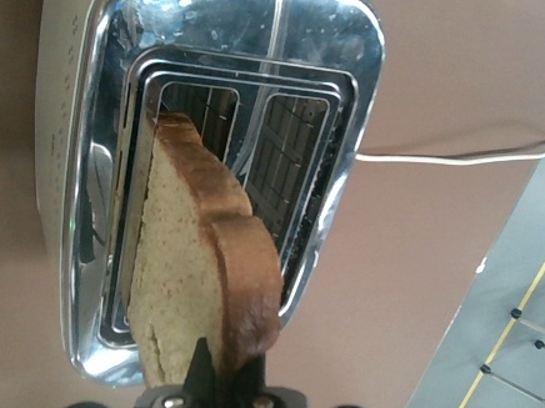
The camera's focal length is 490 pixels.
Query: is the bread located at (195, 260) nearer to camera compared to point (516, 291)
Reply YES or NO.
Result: YES
